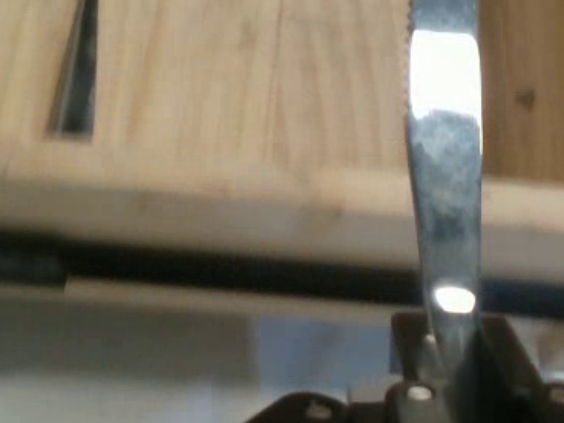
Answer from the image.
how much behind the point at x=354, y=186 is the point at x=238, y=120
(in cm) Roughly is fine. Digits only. 12
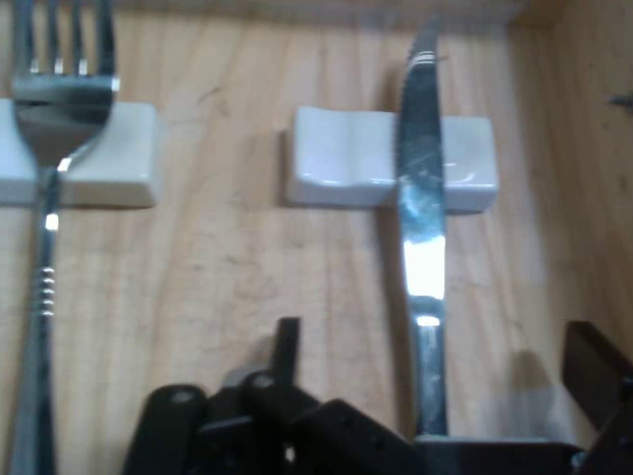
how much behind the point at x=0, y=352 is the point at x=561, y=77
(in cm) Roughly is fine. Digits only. 7
